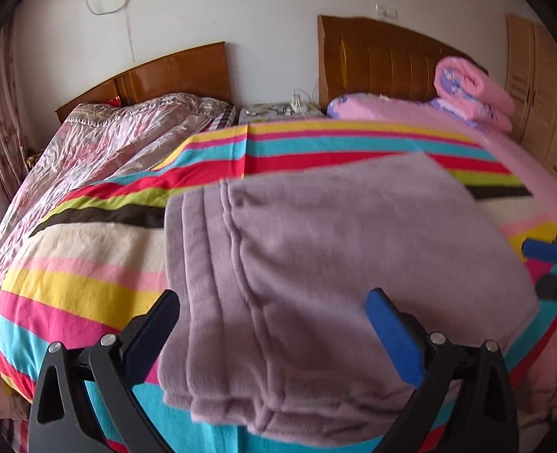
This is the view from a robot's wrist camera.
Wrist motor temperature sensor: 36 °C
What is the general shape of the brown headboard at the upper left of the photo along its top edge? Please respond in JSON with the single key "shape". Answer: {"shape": "curved"}
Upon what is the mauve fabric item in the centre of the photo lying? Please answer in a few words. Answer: On a multicoloured striped cloth.
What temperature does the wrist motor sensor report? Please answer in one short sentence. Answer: The wrist motor sensor reports a temperature of 36 °C.
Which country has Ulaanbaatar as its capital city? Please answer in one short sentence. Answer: Ulaanbaatar is the capital city of Mongolia.
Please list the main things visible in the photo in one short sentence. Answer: The photo shows a mauve fabric item, a striped cloth, patterned bedding, a pink rolled item, wooden headboards and parts of black grippers.
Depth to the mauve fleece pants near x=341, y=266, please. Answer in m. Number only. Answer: 0.139
